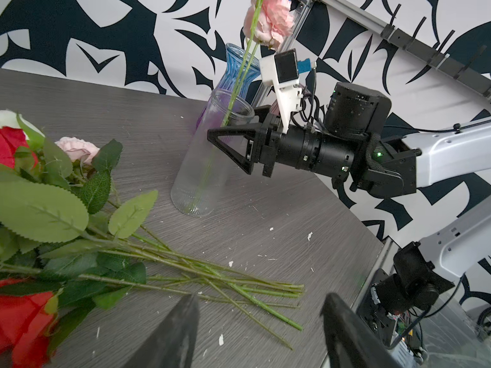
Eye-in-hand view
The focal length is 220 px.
> Where do I need to move, side to side and up and down, to be pointing at the red rose @ (5, 321)?
Move 19.5 centimeters to the left and 7.6 centimeters down to align with the red rose @ (5, 321).
> tcp to the fluffy pink bloom @ (275, 21) along the approach axis, how far
30.8 centimeters or so.
> is the ruffled pale pink bloom @ (78, 149) on the gripper's right side
No
